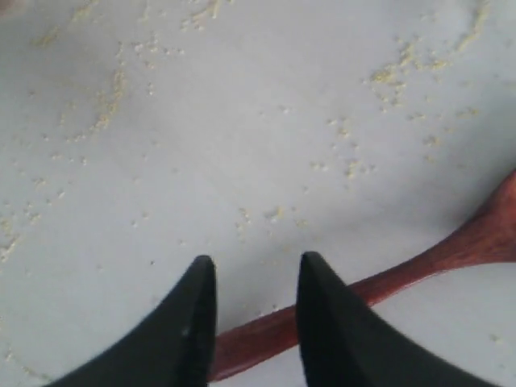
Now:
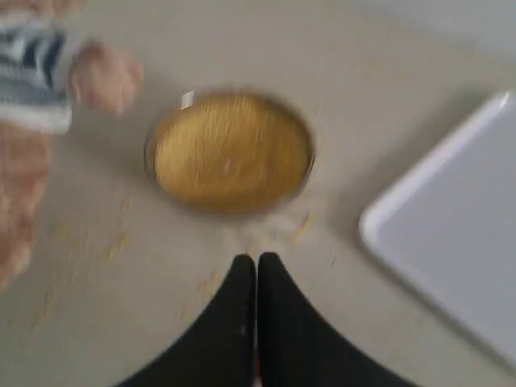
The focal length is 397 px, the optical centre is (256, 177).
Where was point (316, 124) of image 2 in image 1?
out of view
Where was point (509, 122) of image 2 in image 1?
out of view
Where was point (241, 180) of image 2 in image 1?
out of view
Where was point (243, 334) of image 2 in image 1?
on the gripper
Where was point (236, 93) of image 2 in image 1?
out of view
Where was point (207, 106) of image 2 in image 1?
out of view
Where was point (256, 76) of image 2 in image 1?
out of view
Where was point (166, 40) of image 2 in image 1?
out of view
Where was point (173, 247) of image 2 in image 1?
[330, 16]
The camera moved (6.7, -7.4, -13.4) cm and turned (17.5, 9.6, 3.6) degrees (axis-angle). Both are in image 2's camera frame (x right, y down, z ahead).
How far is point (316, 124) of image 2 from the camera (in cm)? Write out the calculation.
Match in image 1: out of view, so can't triangulate
Depth by eye ~ 39.6 cm
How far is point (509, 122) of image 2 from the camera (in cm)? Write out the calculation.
Match in image 1: out of view, so can't triangulate
Depth by eye ~ 39.2 cm
